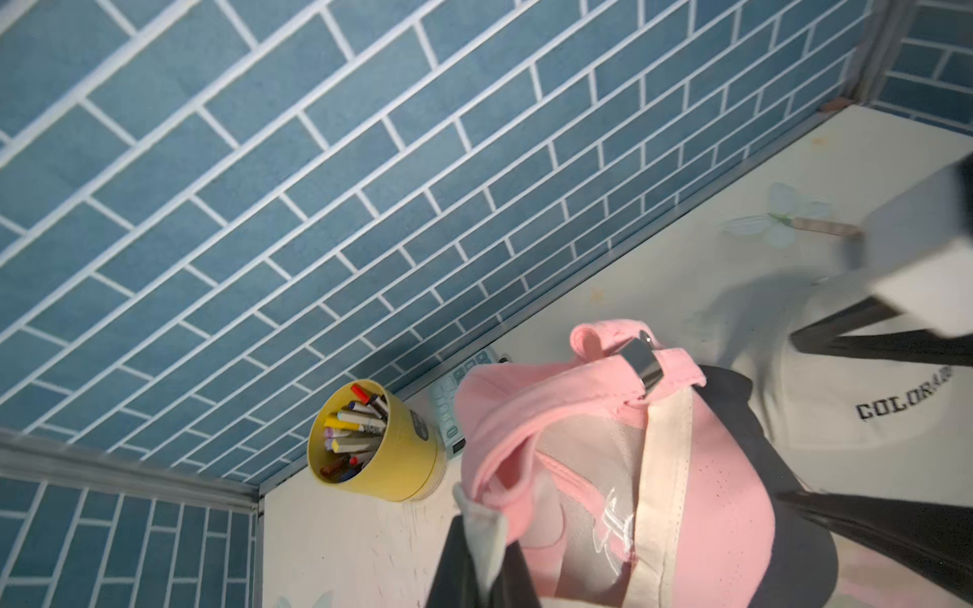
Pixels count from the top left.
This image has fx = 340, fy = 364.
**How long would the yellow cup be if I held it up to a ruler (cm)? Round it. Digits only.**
17

